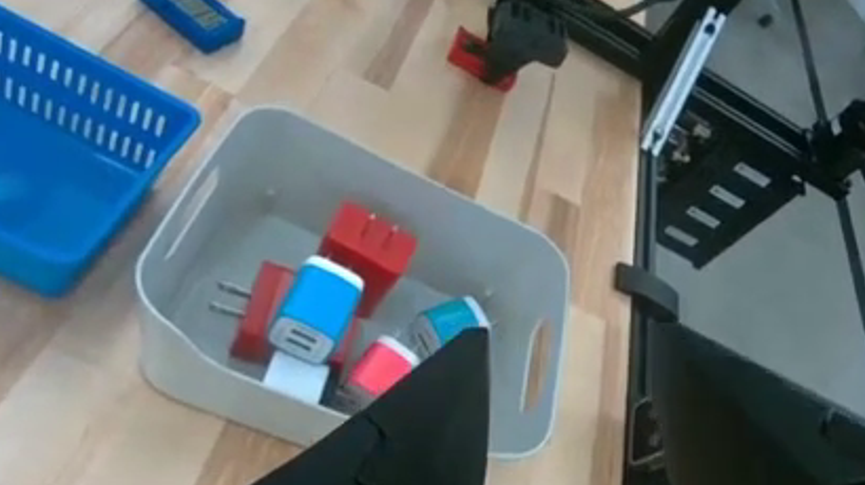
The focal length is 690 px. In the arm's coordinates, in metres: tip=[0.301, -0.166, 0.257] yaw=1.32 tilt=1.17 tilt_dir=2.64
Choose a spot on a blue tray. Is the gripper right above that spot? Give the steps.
Blue tray: at (9, 142)
Where the gripper would land: below the image
Error right in the image ≈ -0.175 m
Error up in the image ≈ 0.218 m
Image right, in the arm's axes = (cos(yaw), sin(yaw)) = (cos(1.32), sin(1.32)) = (0.248, 0.969)
Image up, in the arm's axes = (-sin(yaw), cos(yaw)) = (-0.969, 0.248)
Move = error right * image right + error up * image up = -0.175 * (0.248, 0.969) + 0.218 * (-0.969, 0.248) = (-0.255, -0.116) m
Goal = tip + move = (0.301, -0.166) + (-0.255, -0.116) = (0.046, -0.282) m
Length of the move = sqrt((-0.255)^2 + (-0.116)^2) = 0.280 m
Lined up (within 0.02 m)? 0.280 >= 0.02, so no
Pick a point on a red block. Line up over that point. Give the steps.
Red block: at (366, 241)
Where the gripper would land: below the image
Error right in the image ≈ 0.008 m
Error up in the image ≈ 0.186 m
Image right, in the arm's axes = (cos(yaw), sin(yaw)) = (cos(1.32), sin(1.32)) = (0.248, 0.969)
Image up, in the arm's axes = (-sin(yaw), cos(yaw)) = (-0.969, 0.248)
Move = error right * image right + error up * image up = 0.008 * (0.248, 0.969) + 0.186 * (-0.969, 0.248) = (-0.178, 0.054) m
Goal = tip + move = (0.301, -0.166) + (-0.178, 0.054) = (0.123, -0.112) m
Length of the move = sqrt((-0.178)^2 + 0.054^2) = 0.186 m
Lined up to begin with (within 0.02 m)? 0.186 >= 0.02, so no
